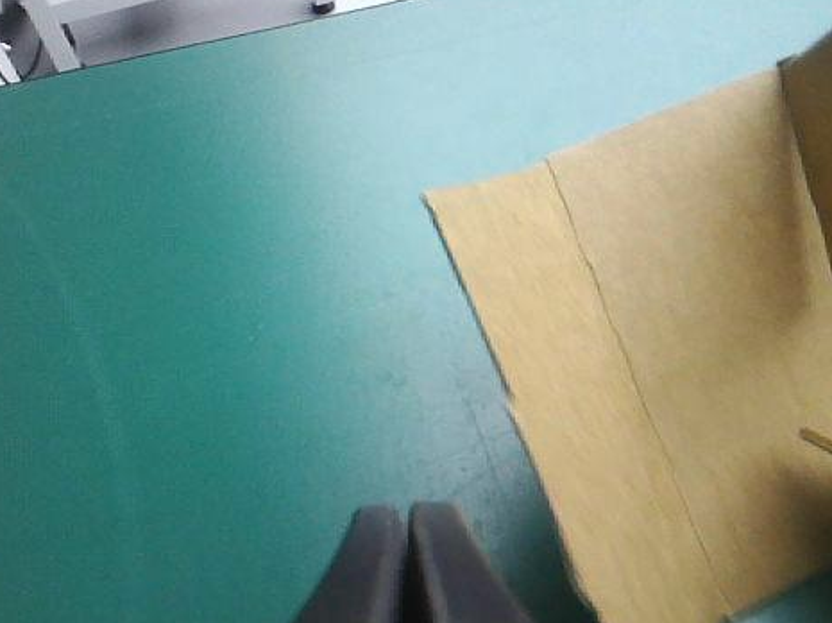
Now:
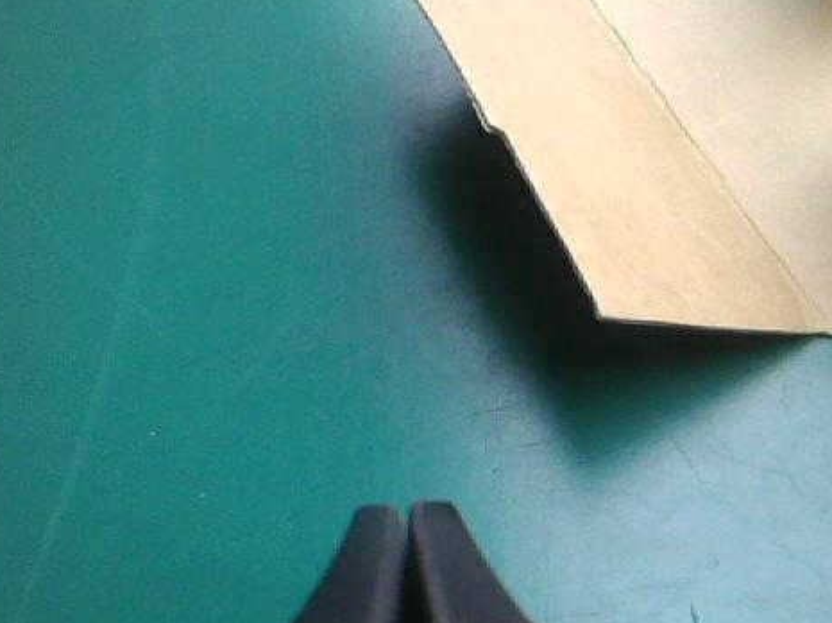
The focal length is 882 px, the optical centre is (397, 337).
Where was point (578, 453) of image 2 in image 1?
out of view
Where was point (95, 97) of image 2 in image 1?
[49, 601]
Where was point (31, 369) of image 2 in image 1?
out of view
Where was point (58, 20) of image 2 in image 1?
[6, 507]
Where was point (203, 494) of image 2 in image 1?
out of view
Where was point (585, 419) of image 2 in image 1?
out of view
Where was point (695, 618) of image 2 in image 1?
out of view
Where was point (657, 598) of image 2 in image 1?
out of view
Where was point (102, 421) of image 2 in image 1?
out of view
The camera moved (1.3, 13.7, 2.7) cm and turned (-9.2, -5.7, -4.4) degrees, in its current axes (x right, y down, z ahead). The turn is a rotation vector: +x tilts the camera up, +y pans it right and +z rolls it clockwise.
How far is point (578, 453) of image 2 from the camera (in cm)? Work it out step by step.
Same point in image 1: out of view, so can't triangulate
Estimated depth ~ 27.2 cm
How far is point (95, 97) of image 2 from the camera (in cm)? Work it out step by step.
Same point in image 1: (49, 601)
Lens distortion: small
With the camera's turn undone = (49, 601) rotated by (9.2, 5.7, 4.4) degrees = (143, 424)
Shift in y = 424 - 97 = 327 px
Pixels from centre = 424 - 337 = 87 px
Depth = (focal length * move down - pixels from centre * move ahead) / shift = (882 * 13.7 - 87 * 2.7) / 327 = (12083.4 - 234.9) / 327 = 11848.5 / 327 = 36.2 cm
